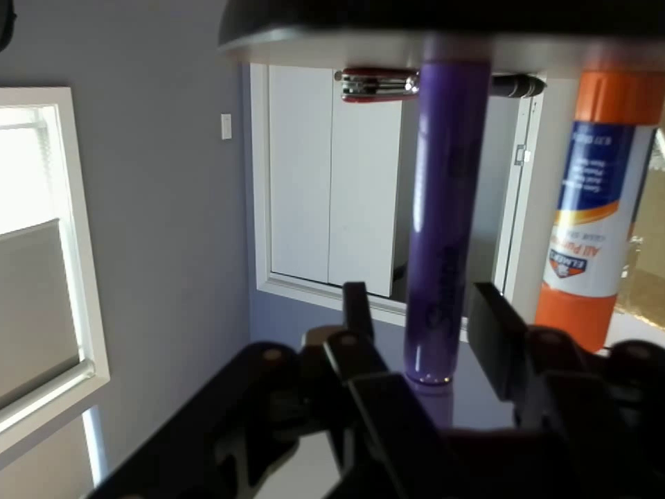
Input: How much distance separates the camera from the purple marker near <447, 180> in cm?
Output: Somewhere near 13 cm.
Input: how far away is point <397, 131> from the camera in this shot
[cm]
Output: Maybe 230 cm.
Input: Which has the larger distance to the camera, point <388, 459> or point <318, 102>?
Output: My answer is point <318, 102>.
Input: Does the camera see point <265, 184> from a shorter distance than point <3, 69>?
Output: no
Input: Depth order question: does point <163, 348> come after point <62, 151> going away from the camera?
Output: yes
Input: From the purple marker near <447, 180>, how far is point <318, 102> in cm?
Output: Roughly 239 cm in a straight line.
